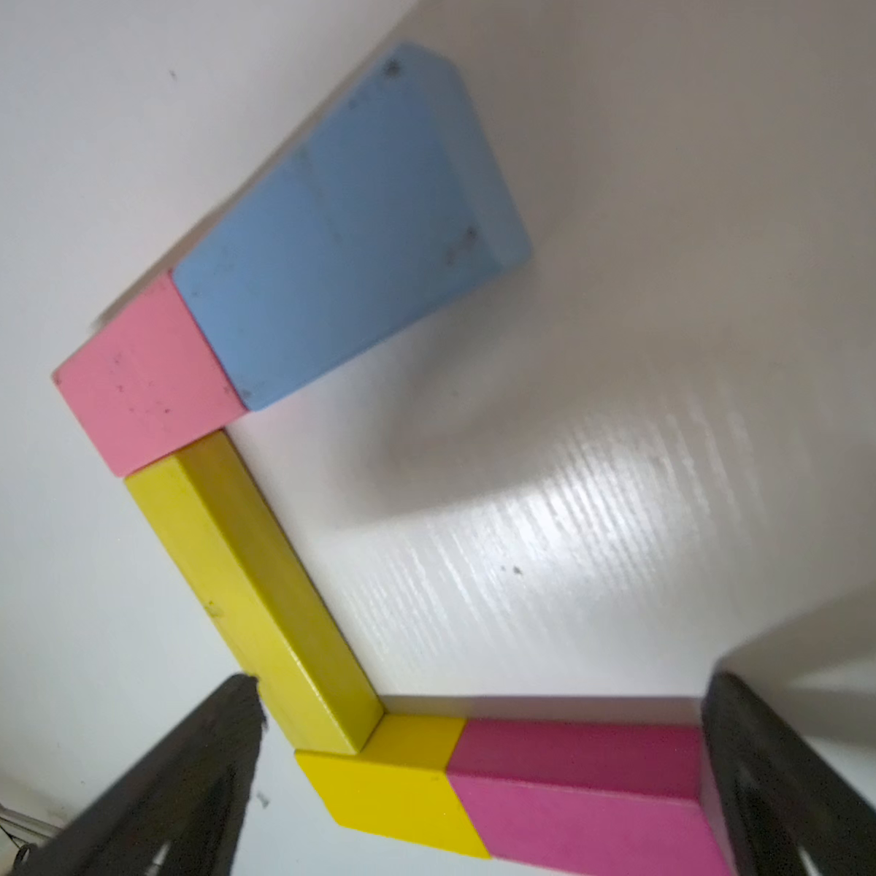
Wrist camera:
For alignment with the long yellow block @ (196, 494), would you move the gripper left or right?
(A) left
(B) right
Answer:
A
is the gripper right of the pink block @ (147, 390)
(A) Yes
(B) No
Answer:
A
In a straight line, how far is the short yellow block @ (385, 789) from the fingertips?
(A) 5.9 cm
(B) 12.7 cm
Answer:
A
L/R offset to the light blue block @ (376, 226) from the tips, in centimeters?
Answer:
Left 1.5 cm.
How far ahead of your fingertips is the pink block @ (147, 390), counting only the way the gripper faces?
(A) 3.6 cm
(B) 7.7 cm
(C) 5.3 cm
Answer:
A
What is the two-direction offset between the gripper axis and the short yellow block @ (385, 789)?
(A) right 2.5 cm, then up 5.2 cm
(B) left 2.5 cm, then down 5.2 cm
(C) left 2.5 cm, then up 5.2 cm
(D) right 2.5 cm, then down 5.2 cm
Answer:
B
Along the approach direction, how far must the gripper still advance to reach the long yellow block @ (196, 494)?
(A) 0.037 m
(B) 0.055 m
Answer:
A
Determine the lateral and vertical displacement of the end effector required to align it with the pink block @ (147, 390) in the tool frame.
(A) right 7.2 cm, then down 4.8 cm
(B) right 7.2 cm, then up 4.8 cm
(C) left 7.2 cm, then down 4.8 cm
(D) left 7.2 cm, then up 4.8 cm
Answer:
D
